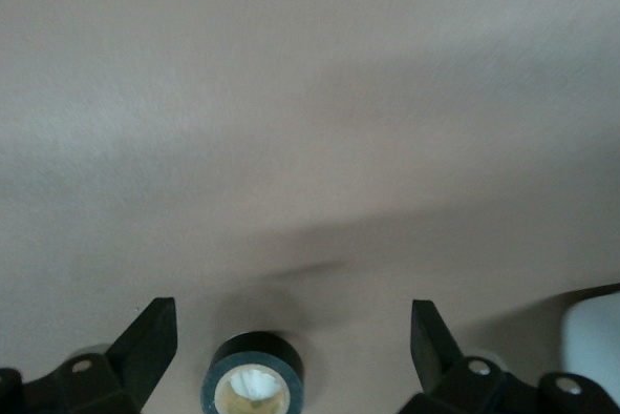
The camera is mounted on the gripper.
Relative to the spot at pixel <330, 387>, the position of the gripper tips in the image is higher.
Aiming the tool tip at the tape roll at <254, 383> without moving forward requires 2.4 centimetres to the left and 5.3 centimetres down.
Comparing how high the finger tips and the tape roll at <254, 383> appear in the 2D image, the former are higher.
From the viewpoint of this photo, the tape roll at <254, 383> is 21.4 centimetres away.
